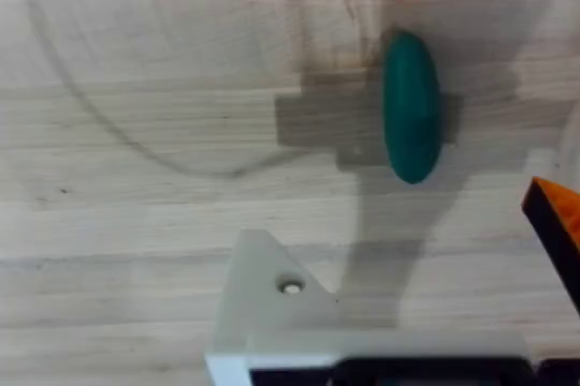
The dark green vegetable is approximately 3 cm in width.
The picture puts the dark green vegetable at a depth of 21 cm.
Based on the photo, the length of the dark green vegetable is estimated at 9 cm.
